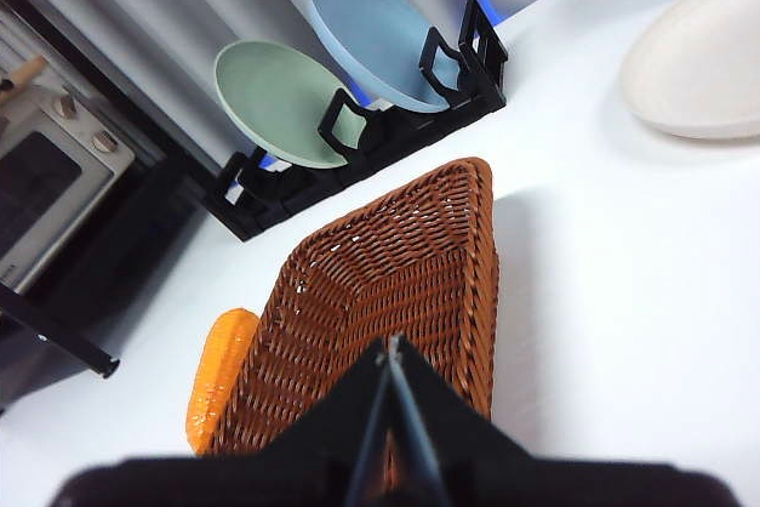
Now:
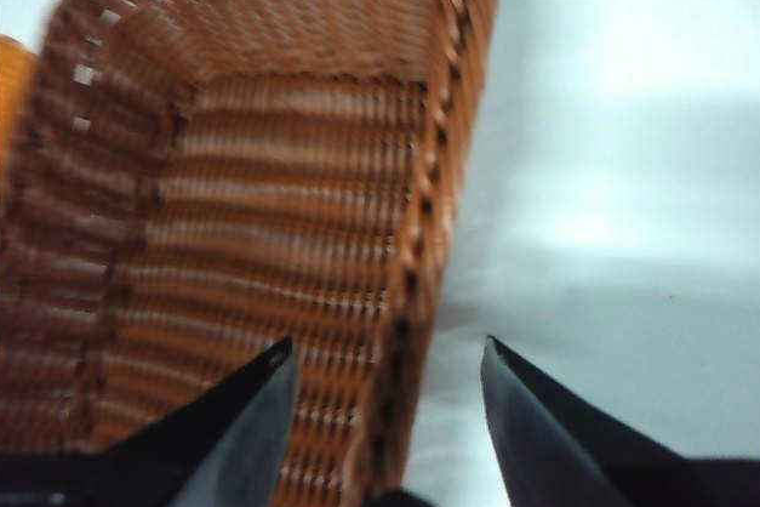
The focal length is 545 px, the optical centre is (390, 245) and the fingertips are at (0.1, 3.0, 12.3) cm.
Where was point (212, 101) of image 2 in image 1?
[363, 297]
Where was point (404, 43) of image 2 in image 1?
[457, 223]
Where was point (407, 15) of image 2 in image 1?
[456, 206]
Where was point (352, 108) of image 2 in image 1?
[439, 269]
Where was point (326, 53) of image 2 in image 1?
[422, 247]
